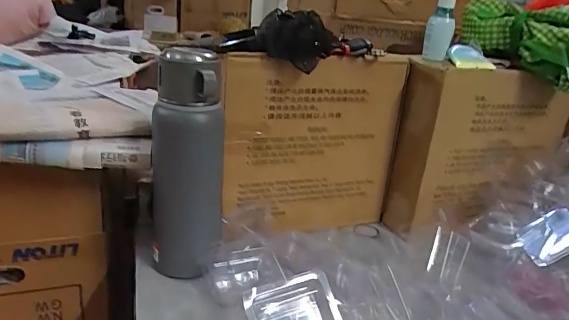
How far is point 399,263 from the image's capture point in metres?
0.595

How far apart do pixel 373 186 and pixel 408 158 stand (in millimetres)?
74

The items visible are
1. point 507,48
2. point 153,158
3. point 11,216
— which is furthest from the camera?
point 507,48

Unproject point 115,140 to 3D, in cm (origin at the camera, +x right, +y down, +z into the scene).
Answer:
(-21.4, -2.5, 53.7)

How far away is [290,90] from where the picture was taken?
0.591 metres

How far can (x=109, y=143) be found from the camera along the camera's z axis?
1.749 feet

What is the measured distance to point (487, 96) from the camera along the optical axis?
0.617 metres

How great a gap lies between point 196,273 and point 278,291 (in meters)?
0.143

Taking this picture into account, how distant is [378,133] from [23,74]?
71.6cm

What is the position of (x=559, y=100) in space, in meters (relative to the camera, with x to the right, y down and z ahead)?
(0.435, -0.094, 0.673)

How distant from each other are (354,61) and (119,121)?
33.2 centimetres

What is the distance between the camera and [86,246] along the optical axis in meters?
0.646

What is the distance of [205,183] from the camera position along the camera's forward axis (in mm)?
505

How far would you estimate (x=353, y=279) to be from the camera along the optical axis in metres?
0.572

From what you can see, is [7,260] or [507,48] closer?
[7,260]

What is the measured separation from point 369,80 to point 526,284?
0.336m

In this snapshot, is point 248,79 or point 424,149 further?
point 424,149

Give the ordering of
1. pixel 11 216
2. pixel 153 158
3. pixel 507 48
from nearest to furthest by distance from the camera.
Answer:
pixel 153 158, pixel 11 216, pixel 507 48

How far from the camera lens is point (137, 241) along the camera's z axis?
641mm

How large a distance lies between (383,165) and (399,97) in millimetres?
110

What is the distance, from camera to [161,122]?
0.491 m

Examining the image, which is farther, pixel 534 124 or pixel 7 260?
pixel 534 124

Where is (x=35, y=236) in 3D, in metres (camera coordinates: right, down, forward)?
(-0.358, 0.110, 0.610)
